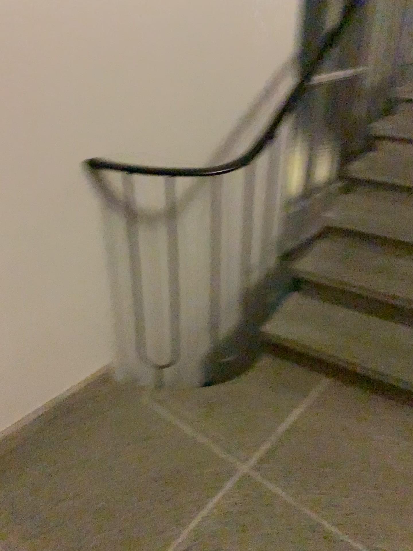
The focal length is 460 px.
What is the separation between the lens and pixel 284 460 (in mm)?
1571

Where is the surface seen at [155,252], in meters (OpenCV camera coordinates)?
(-0.22, -0.08, 1.94)

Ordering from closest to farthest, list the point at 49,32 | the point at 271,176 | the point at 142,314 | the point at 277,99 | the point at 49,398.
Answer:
the point at 49,32 < the point at 49,398 < the point at 142,314 < the point at 277,99 < the point at 271,176

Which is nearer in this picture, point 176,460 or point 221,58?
point 176,460

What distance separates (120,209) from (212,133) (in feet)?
1.92

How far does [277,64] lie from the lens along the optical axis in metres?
2.24

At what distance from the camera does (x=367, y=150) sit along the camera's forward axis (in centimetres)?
264

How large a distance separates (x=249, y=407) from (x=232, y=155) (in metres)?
1.13

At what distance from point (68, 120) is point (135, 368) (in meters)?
1.13

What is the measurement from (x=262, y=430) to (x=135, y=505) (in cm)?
52

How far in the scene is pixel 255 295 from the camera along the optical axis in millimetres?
2799

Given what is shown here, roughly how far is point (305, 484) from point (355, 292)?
2.92 ft

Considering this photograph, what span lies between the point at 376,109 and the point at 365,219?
0.95m

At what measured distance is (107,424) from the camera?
1.70 metres

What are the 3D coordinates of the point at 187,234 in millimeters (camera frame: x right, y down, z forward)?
(-84, -158, 2070)

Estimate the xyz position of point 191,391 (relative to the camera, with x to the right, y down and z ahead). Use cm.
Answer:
(-6, 50, 186)

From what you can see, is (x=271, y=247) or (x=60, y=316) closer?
(x=60, y=316)

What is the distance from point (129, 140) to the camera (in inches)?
64.4

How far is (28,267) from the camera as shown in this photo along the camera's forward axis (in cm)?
148

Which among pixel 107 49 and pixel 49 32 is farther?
pixel 107 49

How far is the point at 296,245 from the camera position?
2.55m

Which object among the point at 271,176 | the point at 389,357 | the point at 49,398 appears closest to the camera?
the point at 49,398

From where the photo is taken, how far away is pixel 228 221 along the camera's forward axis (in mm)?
2301
